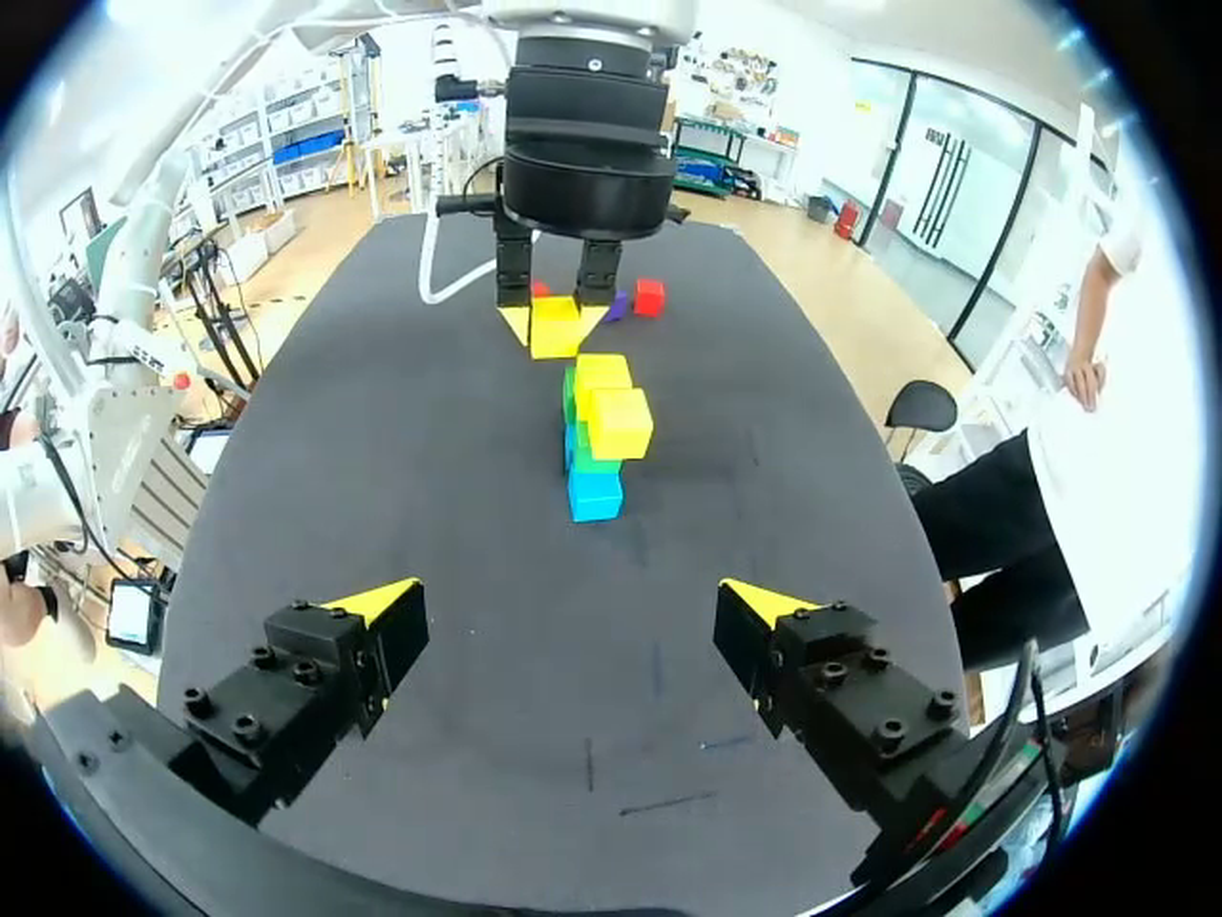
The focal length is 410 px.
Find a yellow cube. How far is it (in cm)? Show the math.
Position in the image: (621, 421)
Endpoints: (620, 390), (620, 459)
Span in the image = 459 − 390 = 69 px
Real span ≈ 3.9 cm
Depth = focal length × real span ÷ span in the image = 410 × 3.9 ÷ 69 = 23.2 cm
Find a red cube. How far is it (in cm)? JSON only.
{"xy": [652, 291], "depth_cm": 41.6}
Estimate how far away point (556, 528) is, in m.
0.269
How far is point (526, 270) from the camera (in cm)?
22.2
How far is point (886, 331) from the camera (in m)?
2.038
